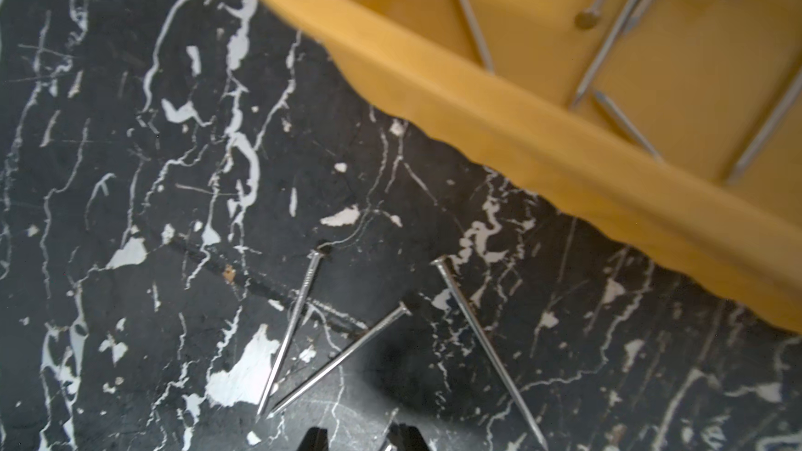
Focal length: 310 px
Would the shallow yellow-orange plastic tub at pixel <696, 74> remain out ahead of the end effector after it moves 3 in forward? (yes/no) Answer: No.
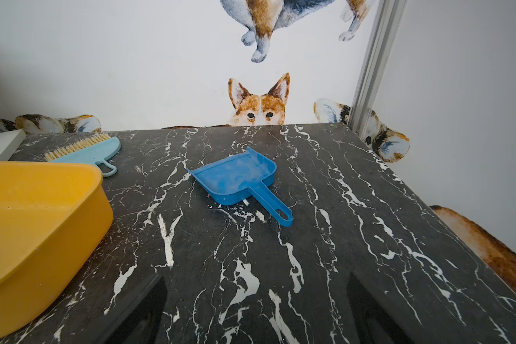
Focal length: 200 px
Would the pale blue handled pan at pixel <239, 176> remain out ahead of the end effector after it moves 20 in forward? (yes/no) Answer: No.
